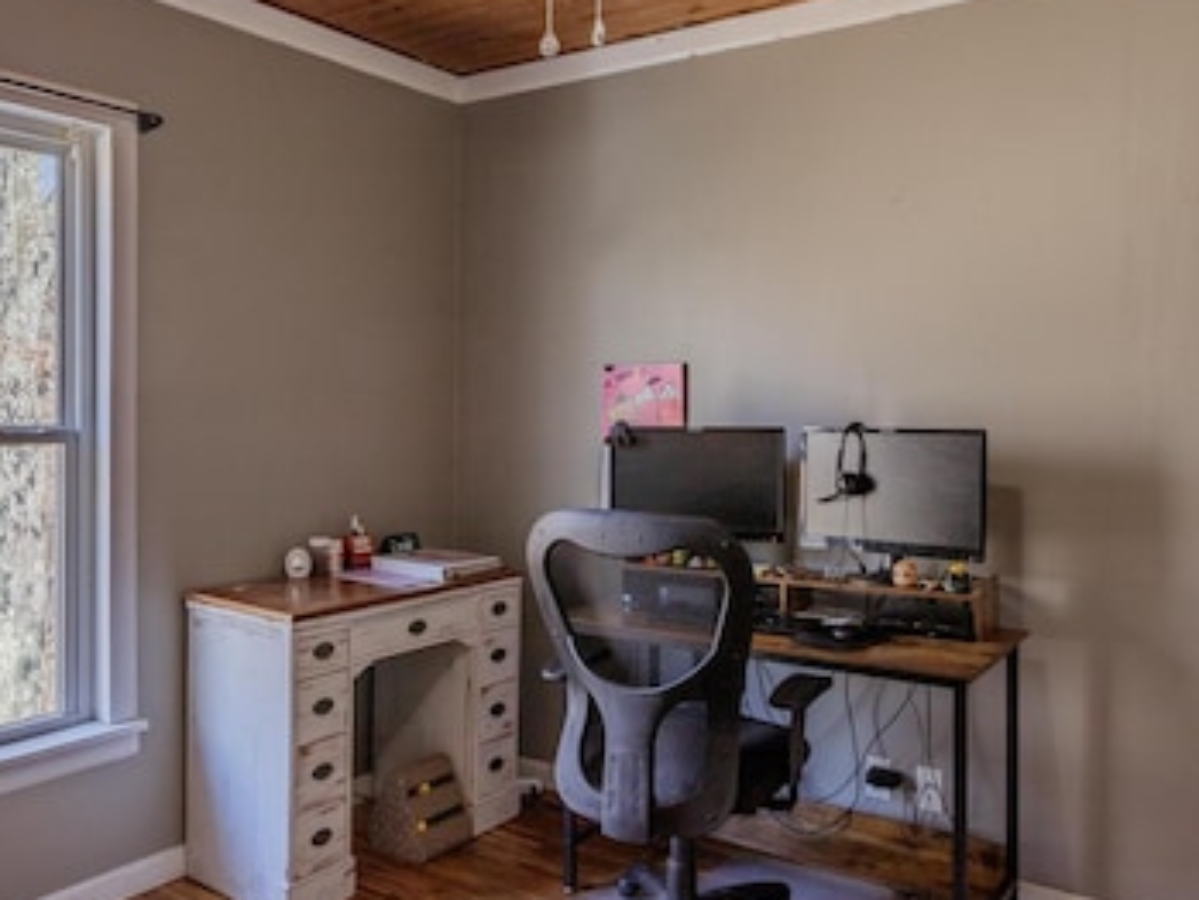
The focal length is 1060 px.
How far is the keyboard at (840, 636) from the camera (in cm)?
260.9
